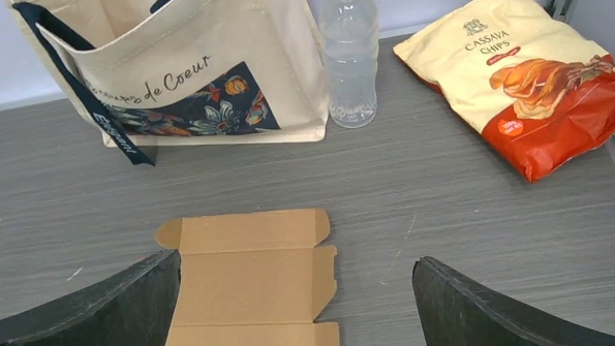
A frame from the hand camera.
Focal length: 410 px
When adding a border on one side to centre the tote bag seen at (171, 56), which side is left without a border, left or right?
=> Right
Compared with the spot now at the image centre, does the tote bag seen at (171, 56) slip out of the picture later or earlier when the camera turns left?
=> Later
